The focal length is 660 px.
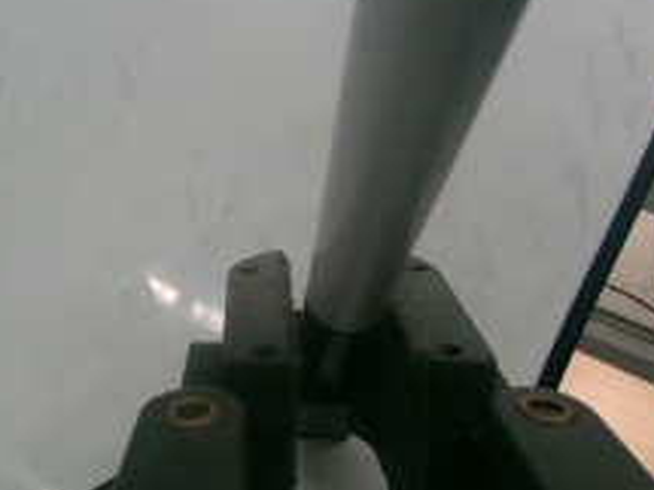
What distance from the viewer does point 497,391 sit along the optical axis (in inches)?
2.98

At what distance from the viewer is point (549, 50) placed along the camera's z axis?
13.9cm

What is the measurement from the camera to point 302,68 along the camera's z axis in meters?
0.149

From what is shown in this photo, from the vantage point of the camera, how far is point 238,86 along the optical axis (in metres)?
0.151

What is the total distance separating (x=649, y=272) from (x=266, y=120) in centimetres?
196.4

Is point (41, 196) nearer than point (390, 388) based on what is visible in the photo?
No

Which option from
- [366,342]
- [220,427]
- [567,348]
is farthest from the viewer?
[567,348]

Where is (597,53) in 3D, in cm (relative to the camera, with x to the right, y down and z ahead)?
(5.3, -3.8, 13.6)

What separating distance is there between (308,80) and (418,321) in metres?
0.081

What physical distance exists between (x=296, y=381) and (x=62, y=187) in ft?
0.321

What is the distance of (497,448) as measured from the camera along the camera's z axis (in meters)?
0.069

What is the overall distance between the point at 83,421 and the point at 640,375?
5.463ft

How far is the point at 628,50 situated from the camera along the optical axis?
5.31 inches

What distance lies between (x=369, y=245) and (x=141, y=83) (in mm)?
106

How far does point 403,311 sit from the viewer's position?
3.33 inches

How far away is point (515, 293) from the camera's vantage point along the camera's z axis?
0.393ft

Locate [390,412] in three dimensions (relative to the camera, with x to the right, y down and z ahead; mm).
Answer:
(8, 21, 84)

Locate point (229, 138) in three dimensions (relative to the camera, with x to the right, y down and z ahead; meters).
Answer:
(-0.022, -0.023, 0.145)

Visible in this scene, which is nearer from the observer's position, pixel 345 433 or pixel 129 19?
pixel 345 433

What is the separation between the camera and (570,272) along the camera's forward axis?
4.71 inches

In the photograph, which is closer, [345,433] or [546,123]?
[345,433]

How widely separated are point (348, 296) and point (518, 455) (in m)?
0.027

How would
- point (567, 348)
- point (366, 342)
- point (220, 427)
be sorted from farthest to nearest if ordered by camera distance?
1. point (567, 348)
2. point (366, 342)
3. point (220, 427)
